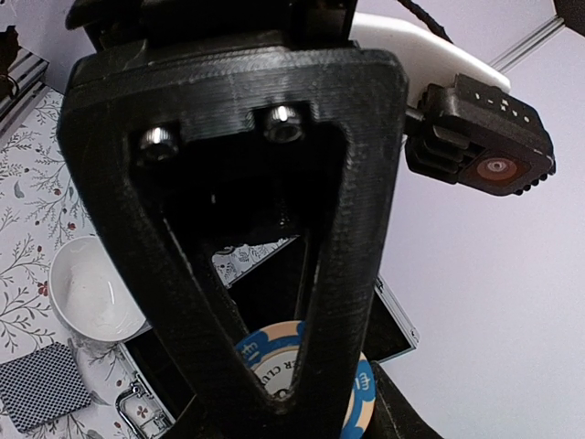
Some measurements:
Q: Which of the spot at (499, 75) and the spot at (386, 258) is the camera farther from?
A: the spot at (386, 258)
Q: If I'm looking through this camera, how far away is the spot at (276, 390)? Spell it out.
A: six centimetres
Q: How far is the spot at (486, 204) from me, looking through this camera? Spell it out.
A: fifty-four centimetres
